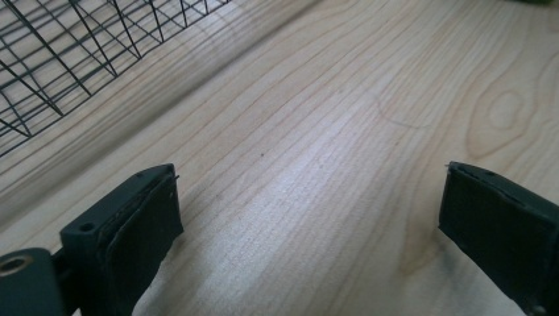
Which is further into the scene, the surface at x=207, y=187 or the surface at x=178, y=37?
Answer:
The surface at x=178, y=37
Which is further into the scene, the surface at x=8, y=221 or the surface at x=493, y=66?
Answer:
The surface at x=493, y=66
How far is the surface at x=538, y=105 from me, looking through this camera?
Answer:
~12.9 centimeters
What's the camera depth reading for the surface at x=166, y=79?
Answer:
~13.2 centimeters
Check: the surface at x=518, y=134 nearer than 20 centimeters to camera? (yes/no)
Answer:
Yes
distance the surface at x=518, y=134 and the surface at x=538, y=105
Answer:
~2.1 centimeters
